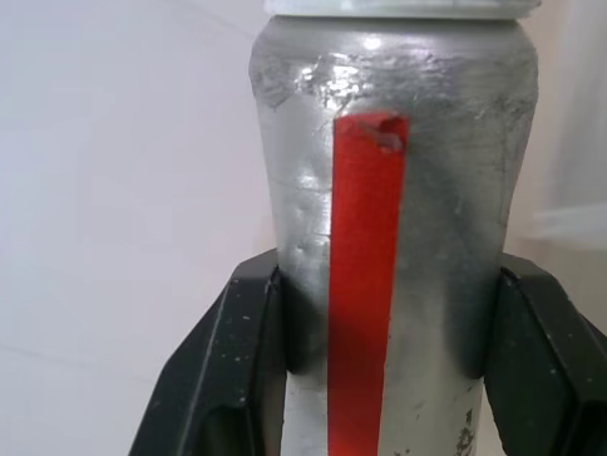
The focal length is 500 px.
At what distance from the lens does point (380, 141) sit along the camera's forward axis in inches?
2.46

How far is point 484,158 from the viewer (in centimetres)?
6.4

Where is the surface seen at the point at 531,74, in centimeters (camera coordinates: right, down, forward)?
(3.1, -2.1, 6.6)

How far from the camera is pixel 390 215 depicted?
0.214ft

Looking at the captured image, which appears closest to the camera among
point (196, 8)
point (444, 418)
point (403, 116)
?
point (403, 116)

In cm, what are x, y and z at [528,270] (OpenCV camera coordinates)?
(3.7, 0.7, 7.9)

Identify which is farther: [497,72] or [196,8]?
[196,8]

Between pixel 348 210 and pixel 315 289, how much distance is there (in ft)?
0.047

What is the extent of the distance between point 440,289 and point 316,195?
0.074 feet

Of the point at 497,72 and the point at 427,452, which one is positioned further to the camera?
the point at 427,452

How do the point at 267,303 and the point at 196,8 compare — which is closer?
the point at 267,303

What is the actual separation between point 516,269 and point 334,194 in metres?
0.035

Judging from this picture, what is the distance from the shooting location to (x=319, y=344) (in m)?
0.078

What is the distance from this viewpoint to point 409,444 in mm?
84

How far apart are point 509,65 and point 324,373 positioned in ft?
0.175

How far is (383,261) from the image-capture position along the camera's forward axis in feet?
0.222

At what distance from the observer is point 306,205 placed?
2.76 inches

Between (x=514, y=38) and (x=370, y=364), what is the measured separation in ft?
0.167

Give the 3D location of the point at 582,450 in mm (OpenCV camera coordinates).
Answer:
(36, 28, 60)

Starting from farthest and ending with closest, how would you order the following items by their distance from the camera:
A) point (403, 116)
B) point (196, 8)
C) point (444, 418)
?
1. point (196, 8)
2. point (444, 418)
3. point (403, 116)

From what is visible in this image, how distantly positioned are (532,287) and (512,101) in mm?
29

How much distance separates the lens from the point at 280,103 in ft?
0.226

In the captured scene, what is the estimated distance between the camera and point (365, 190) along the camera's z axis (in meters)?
0.065
